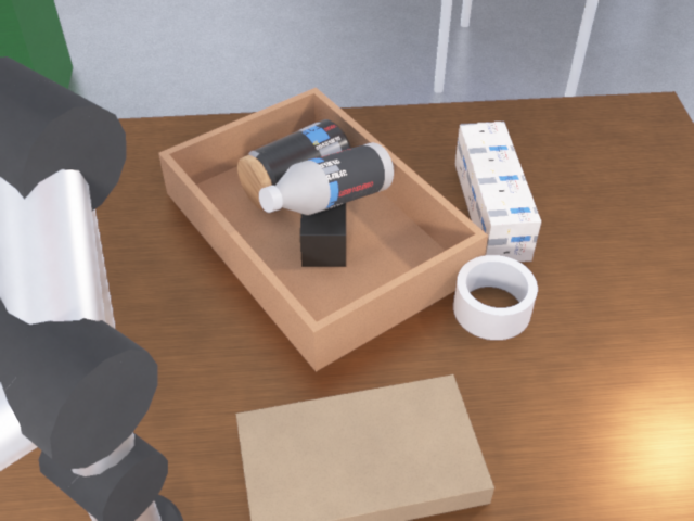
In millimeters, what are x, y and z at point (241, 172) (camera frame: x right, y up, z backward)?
(-146, 122, -1141)

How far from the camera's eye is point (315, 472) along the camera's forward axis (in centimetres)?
84.7

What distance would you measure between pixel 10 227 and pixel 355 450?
51.0 centimetres

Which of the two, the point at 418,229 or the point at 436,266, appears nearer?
the point at 436,266

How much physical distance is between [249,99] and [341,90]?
0.900 feet

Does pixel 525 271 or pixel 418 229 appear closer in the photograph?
pixel 525 271

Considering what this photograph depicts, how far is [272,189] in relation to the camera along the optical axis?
0.987m

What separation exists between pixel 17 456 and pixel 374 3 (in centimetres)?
259.5

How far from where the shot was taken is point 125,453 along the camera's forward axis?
66.7 centimetres

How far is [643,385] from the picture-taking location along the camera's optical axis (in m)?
0.961

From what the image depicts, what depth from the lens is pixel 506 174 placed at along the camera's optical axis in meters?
1.100

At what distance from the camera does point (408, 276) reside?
97.6cm

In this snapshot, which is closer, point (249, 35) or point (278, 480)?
point (278, 480)

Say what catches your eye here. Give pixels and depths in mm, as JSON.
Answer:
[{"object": "bottle", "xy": [331, 180], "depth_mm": 1013}, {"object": "box", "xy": [323, 238], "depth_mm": 1042}]

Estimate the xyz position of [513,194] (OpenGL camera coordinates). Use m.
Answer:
(0.216, 0.085, -1.073)

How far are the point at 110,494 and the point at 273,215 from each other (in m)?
0.561

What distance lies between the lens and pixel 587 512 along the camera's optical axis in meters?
0.855

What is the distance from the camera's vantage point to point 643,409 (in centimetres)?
93.9
